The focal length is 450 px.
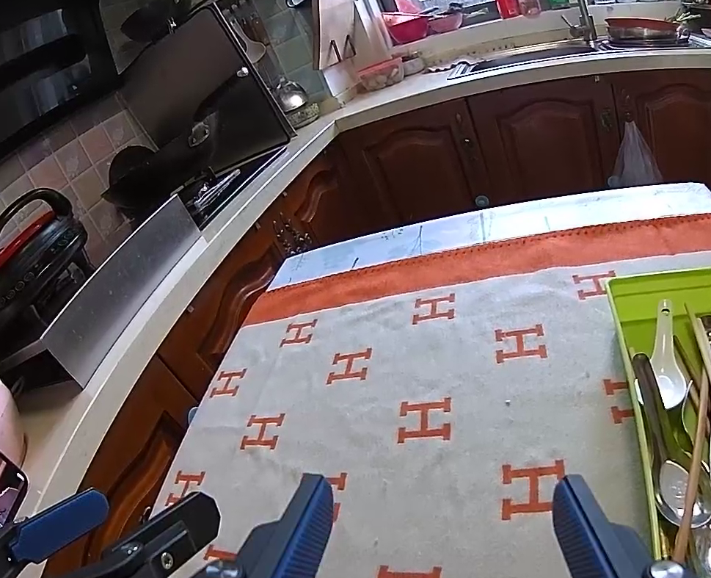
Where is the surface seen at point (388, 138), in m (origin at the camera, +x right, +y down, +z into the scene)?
(0.075, -0.405, 1.157)

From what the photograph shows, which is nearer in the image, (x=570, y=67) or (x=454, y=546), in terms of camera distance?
(x=454, y=546)

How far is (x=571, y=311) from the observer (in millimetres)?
390

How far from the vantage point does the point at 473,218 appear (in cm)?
62.0

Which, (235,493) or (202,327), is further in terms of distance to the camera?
(202,327)

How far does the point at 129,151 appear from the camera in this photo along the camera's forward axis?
3.834 feet

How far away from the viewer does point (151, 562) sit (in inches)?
4.14

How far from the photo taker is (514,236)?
1.781ft

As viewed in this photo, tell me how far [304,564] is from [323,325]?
0.455 m

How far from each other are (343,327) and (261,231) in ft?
1.303

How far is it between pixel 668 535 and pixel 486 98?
105.2 centimetres

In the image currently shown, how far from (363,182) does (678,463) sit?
1.128 meters

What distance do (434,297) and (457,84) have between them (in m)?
0.757

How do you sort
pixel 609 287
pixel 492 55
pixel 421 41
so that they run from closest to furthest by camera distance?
pixel 609 287 → pixel 492 55 → pixel 421 41

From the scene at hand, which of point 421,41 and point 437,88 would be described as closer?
point 437,88

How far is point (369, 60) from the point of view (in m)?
1.427

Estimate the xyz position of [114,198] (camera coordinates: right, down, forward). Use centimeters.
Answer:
(-55.2, -22.2, 90.3)

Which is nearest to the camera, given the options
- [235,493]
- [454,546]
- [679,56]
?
[454,546]

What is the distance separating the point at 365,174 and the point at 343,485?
1015 millimetres

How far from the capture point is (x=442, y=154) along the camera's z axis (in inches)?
44.85

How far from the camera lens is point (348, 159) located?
1.218 metres

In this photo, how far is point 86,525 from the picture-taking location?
0.165 meters

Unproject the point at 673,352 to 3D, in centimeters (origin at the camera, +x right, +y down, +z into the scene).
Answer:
(24.7, 4.2, 28.5)
